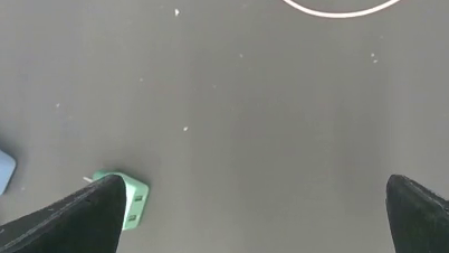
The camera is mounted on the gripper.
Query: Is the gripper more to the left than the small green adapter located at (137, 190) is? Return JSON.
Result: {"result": false}
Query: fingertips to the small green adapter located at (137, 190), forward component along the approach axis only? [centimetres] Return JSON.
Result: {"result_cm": 11.7}
